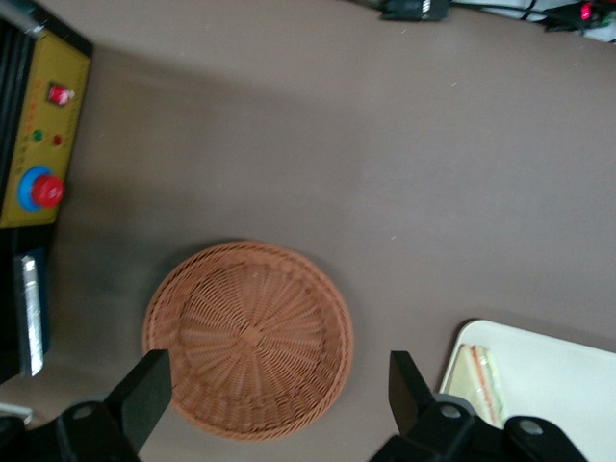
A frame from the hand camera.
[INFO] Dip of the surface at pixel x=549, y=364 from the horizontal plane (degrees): 0
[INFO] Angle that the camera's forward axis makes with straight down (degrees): 7
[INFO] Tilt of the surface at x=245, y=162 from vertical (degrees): 90
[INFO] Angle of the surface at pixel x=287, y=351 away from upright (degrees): 89
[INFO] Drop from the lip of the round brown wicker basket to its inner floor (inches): 1.6
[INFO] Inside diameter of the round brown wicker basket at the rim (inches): 10.7
